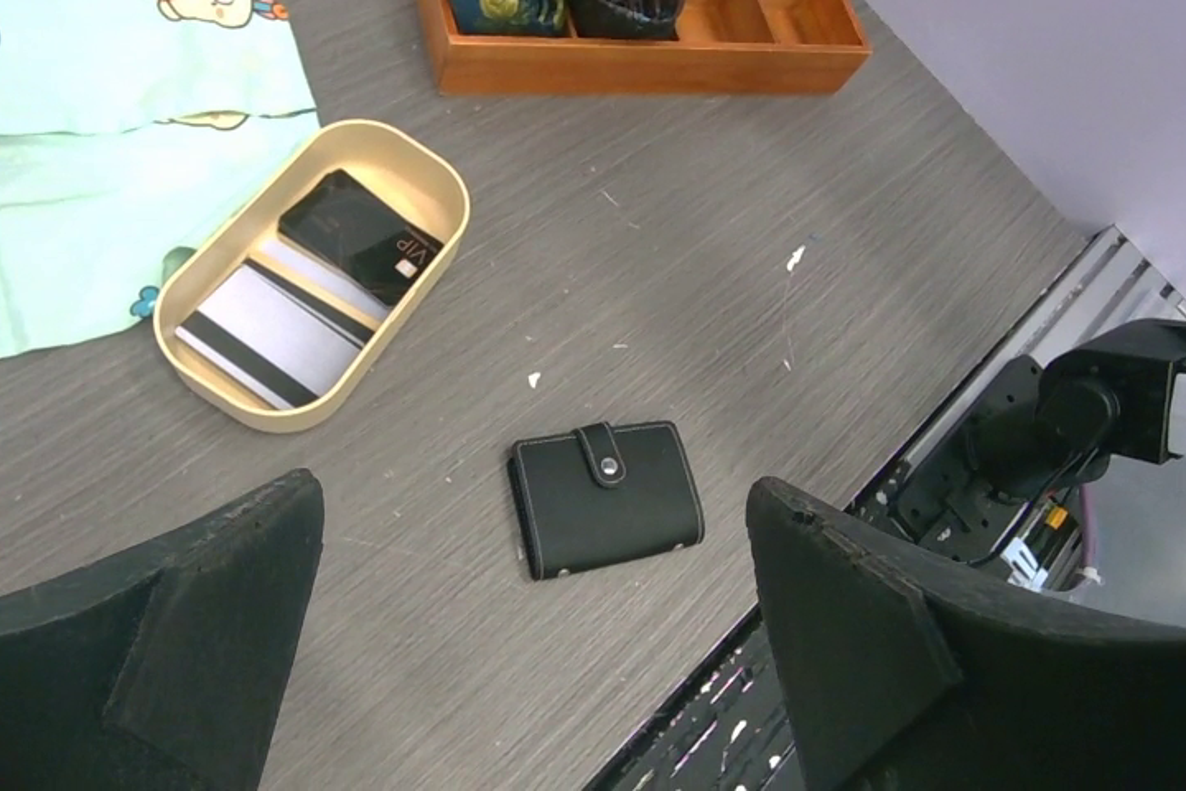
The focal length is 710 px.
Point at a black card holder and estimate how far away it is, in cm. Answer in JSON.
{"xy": [605, 495], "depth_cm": 40.8}
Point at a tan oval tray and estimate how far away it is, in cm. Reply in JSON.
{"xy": [402, 172], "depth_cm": 44.2}
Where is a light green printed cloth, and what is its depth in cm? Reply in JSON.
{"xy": [23, 231], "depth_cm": 38.2}
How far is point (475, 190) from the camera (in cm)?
47.4
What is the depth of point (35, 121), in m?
0.396
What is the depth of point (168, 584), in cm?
8.8
